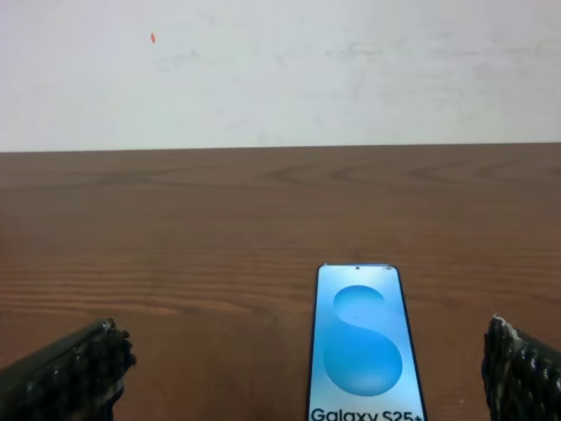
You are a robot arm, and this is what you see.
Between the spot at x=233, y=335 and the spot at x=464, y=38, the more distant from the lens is the spot at x=464, y=38.
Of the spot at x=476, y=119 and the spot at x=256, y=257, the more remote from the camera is the spot at x=476, y=119.
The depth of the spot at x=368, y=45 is 52.3 cm.
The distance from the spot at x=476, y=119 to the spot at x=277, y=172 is 32.5 cm.
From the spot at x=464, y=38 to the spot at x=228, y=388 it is 53.1 cm.
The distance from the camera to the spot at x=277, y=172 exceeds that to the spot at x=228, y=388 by 27.3 cm.
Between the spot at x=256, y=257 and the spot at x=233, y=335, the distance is 9.5 cm.
